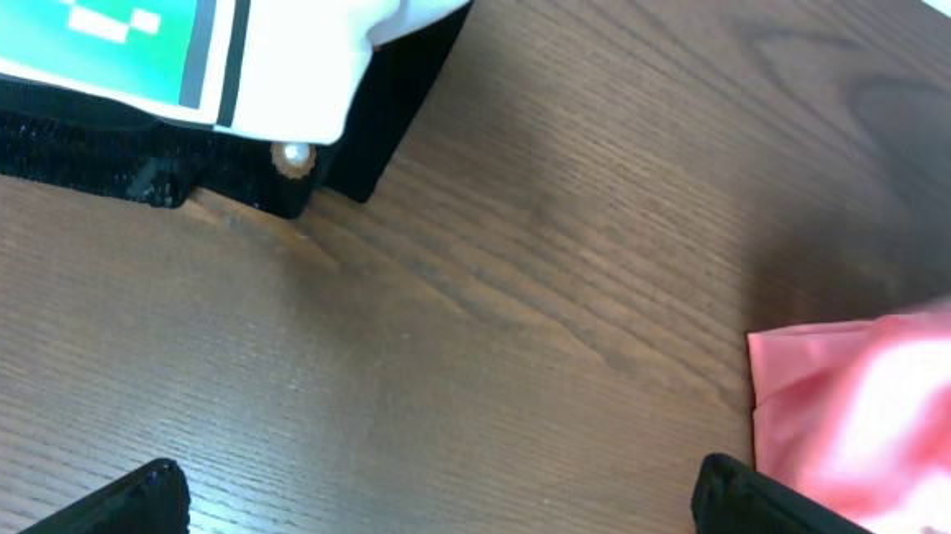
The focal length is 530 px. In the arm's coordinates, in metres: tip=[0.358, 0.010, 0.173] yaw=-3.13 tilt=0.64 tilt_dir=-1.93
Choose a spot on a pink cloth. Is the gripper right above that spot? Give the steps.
Pink cloth: at (855, 395)
Spot straight below the gripper: (334, 406)
Error right in the image: about 0.284 m
Error up in the image: about 0.006 m
Image right, in the arm's axes = (cos(yaw), sin(yaw)) = (cos(-3.13), sin(-3.13)) = (-1.000, -0.012)
Image up, in the arm's axes = (-sin(yaw), cos(yaw)) = (0.012, -1.000)
Move = error right * image right + error up * image up = 0.284 * (-1.000, -0.012) + 0.006 * (0.012, -1.000) = (-0.284, -0.009) m
New position = tip + move = (0.358, 0.010) + (-0.284, -0.009) = (0.074, 0.001) m
Length of the move = sqrt((-0.284)^2 + (-0.009)^2) = 0.284 m
Lined up (within 0.02 m)? 0.284 >= 0.02, so no
